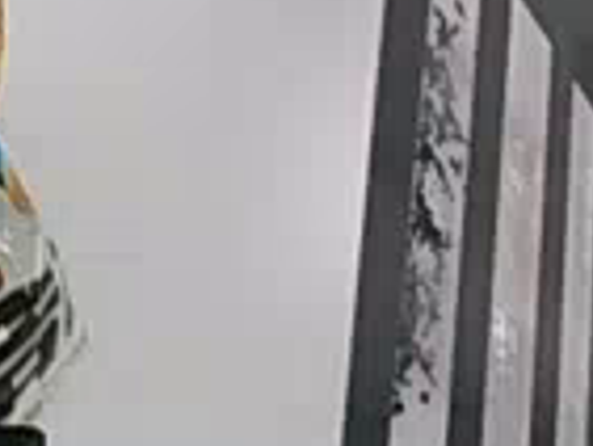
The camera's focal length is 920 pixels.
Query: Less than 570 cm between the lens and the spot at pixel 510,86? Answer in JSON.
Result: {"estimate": true}
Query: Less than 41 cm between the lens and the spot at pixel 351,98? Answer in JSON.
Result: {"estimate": false}
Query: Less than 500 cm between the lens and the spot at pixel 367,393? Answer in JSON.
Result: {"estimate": true}
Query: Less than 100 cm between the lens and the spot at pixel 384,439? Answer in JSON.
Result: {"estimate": false}
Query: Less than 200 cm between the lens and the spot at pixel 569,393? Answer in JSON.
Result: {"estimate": false}
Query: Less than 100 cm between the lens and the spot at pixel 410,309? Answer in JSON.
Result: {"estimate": false}
